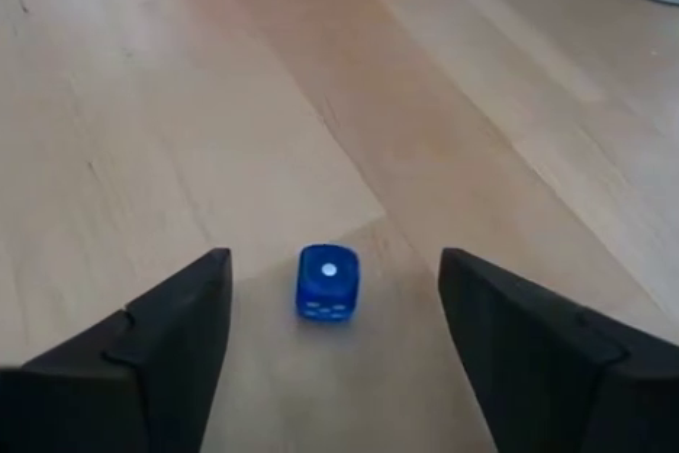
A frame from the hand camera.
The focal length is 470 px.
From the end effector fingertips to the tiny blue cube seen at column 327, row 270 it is 0.005 m.
